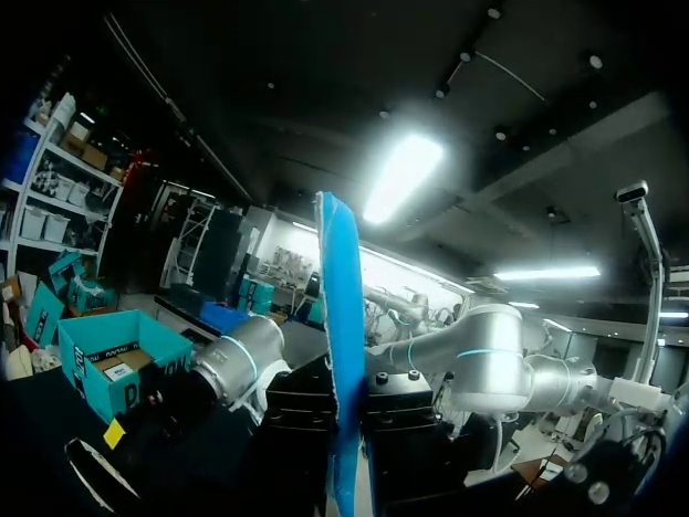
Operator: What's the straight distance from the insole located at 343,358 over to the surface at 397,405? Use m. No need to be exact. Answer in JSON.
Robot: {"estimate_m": 0.03}
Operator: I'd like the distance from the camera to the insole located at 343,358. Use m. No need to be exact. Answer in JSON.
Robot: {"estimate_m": 0.07}
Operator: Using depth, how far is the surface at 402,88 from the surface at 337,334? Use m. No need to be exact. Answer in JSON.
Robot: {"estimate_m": 1.66}
